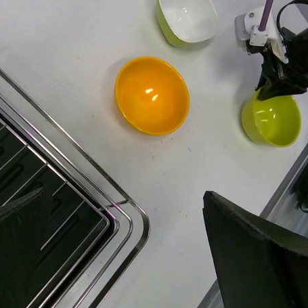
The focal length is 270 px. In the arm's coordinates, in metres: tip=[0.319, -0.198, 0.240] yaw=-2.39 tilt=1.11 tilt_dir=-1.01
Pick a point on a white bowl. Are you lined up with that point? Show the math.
White bowl: pixel (187, 19)
Spot straight below the gripper: (77, 205)
Gap right in the image ≈ 0.178 m
Gap up in the image ≈ 0.336 m
Image right, in the arm's axes = (cos(yaw), sin(yaw)) = (cos(-2.39), sin(-2.39)) = (-0.731, -0.683)
Image up, in the arm's axes = (-sin(yaw), cos(yaw)) = (0.683, -0.731)
Move = gap right × image right + gap up × image up = 0.178 × (-0.731, -0.683) + 0.336 × (0.683, -0.731) = (0.099, -0.367) m
New position = tip + move = (0.319, -0.198) + (0.099, -0.367) = (0.418, -0.565) m
Length of the move = √(0.099² + (-0.367)²) = 0.380 m
Lined up (within 0.02 m)? 0.380 ≥ 0.02, so no
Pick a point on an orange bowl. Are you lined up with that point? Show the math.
Orange bowl: pixel (152, 95)
Spot straight below the gripper: (77, 205)
Gap right in the image ≈ 0.103 m
Gap up in the image ≈ 0.169 m
Image right, in the arm's axes = (cos(yaw), sin(yaw)) = (cos(-2.39), sin(-2.39)) = (-0.731, -0.683)
Image up, in the arm's axes = (-sin(yaw), cos(yaw)) = (0.683, -0.731)
Move = gap right × image right + gap up × image up = 0.103 × (-0.731, -0.683) + 0.169 × (0.683, -0.731) = (0.040, -0.194) m
New position = tip + move = (0.319, -0.198) + (0.040, -0.194) = (0.359, -0.392) m
Length of the move = √(0.040² + (-0.194)²) = 0.198 m
Lined up (within 0.02 m)? 0.198 ≥ 0.02, so no
